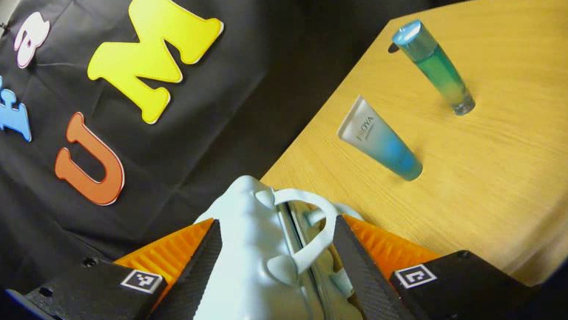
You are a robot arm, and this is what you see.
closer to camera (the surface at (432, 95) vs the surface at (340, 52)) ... the surface at (432, 95)
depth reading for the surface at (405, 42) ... 191 mm
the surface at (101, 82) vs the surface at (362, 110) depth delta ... 259 mm
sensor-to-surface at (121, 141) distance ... 542 mm
